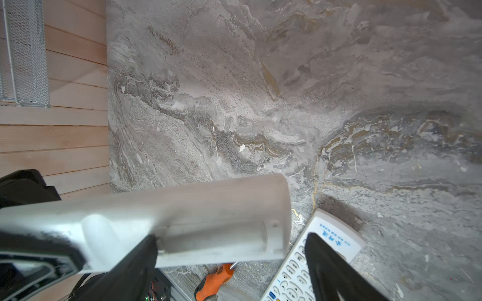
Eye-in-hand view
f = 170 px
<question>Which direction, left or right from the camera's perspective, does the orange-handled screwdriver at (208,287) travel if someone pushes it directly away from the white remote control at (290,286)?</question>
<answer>left</answer>
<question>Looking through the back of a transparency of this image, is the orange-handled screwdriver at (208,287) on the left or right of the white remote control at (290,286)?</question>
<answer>right</answer>
